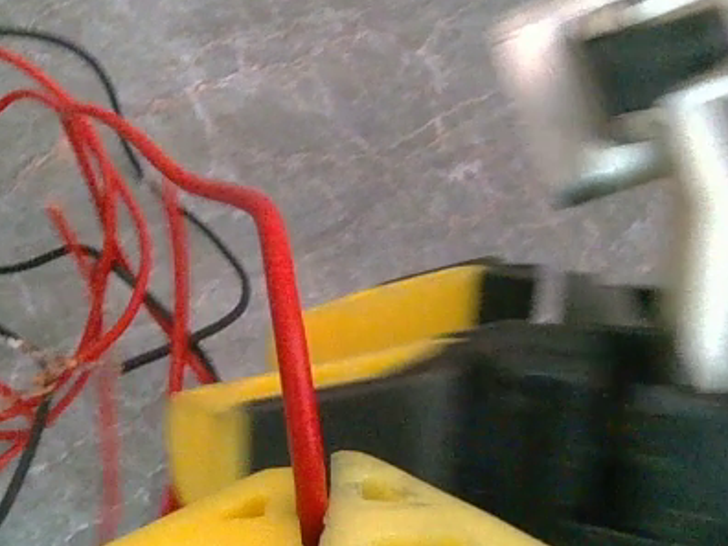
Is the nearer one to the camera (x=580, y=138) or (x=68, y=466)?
(x=580, y=138)

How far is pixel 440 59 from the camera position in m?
0.41

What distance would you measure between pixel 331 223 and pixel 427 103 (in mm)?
102

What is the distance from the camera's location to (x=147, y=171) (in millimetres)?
304

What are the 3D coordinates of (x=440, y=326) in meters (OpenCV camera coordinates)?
(0.019, 0.014, 0.189)

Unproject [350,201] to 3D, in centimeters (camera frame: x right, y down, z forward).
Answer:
(-0.7, -3.5, 35.3)

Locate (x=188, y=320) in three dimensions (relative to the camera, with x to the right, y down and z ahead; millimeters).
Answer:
(-72, 19, 295)

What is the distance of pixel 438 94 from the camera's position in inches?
15.92

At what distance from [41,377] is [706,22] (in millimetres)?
238

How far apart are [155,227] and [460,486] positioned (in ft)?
0.70

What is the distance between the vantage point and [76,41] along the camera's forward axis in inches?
11.99

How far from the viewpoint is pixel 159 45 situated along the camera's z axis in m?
0.33

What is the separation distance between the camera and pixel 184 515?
3.04 inches

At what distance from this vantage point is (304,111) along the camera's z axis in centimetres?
35.5

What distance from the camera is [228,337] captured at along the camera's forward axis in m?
0.30

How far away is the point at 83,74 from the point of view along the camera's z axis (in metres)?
0.30

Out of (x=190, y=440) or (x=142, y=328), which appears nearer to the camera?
(x=190, y=440)

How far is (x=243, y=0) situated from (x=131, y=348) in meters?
0.19

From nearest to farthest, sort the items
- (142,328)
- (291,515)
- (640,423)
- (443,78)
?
(291,515)
(640,423)
(142,328)
(443,78)

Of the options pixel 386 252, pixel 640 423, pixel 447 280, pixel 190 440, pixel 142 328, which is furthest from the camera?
pixel 386 252

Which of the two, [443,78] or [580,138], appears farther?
[443,78]

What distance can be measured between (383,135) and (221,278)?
123 millimetres

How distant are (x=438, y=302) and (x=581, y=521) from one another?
8.2cm
